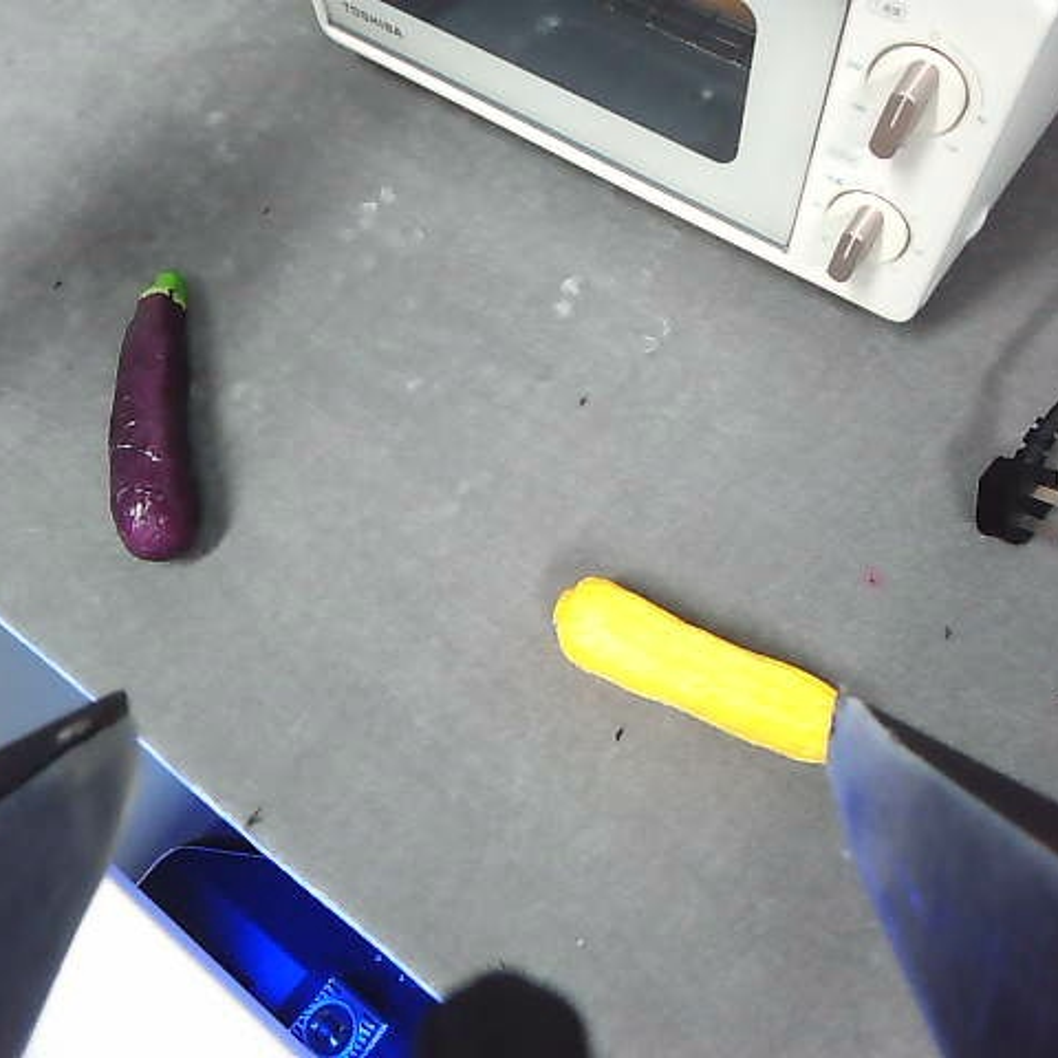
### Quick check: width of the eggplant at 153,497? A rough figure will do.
Approximately 3 cm.

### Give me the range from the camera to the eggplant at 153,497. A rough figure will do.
Estimated at 45 cm.

